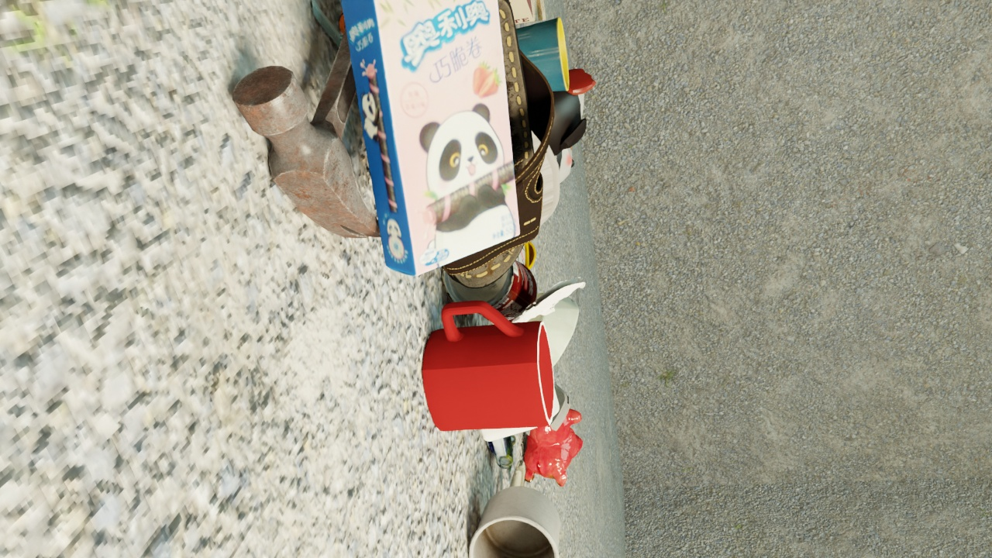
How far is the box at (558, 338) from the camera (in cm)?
71.2
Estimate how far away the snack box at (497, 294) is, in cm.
71.2
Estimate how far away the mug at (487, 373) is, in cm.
60.4
